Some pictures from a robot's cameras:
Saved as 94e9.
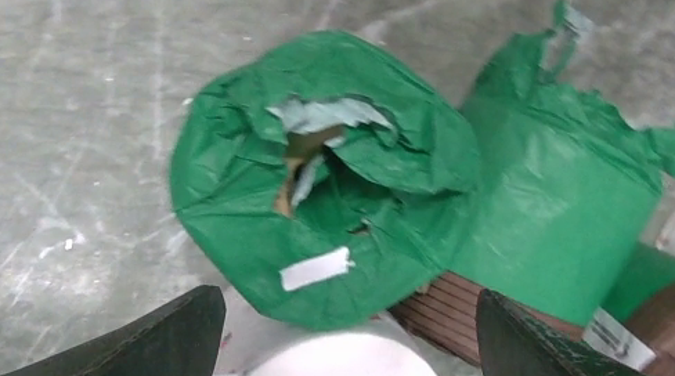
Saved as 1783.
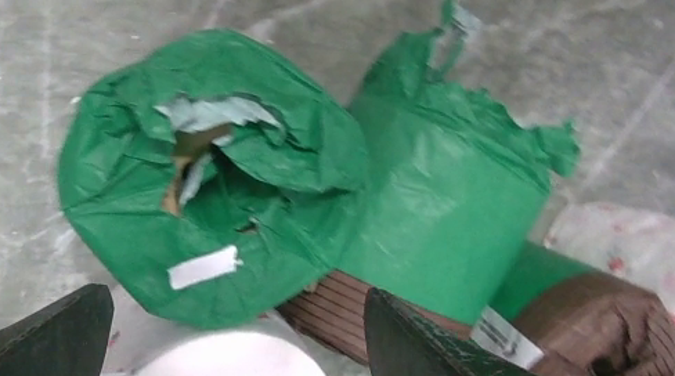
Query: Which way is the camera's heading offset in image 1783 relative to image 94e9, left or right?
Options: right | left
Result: right
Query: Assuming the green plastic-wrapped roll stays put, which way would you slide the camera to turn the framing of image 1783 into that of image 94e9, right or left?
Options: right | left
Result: left
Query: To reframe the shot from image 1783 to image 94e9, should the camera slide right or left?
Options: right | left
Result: left
